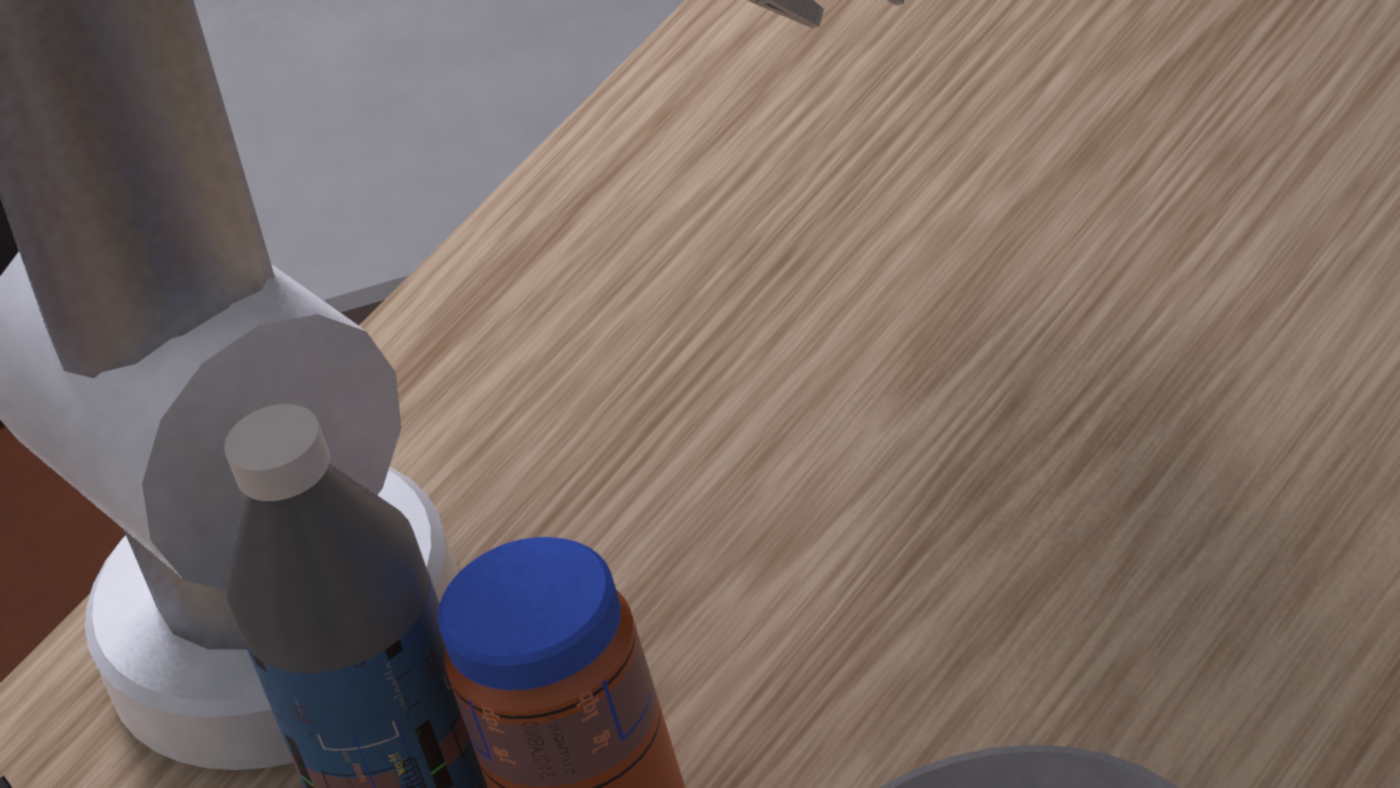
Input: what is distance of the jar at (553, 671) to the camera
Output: 111.7 centimeters.
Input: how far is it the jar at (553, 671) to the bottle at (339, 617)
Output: 6.9 centimeters.
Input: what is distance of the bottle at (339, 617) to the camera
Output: 112.7 centimeters.
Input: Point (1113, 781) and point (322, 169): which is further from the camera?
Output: Point (322, 169).
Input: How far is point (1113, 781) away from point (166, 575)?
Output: 33.4 centimeters.
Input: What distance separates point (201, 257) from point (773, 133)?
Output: 37.5 centimeters.
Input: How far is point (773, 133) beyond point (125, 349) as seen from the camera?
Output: 30.7 centimeters.
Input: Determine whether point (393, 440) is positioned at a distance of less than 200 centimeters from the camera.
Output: Yes.
